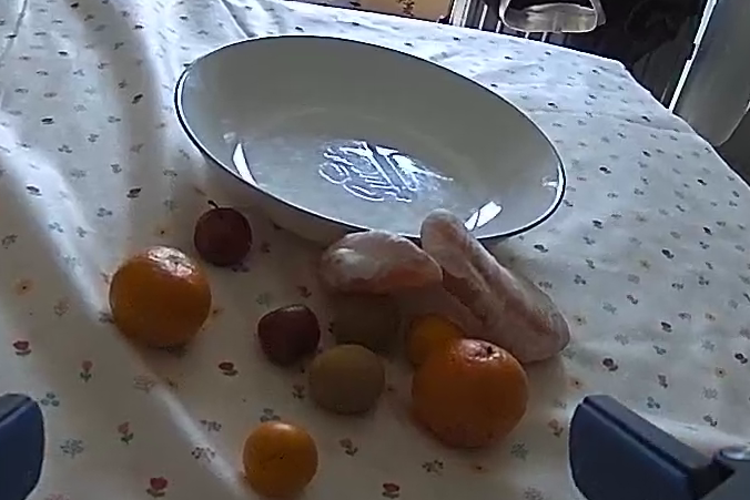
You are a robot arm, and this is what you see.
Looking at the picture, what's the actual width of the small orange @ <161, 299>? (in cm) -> around 3.8 centimetres
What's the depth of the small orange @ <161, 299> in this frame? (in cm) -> around 30.2 centimetres
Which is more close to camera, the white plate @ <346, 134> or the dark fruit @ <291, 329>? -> the dark fruit
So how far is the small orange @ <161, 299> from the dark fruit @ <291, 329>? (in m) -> around 0.052 metres
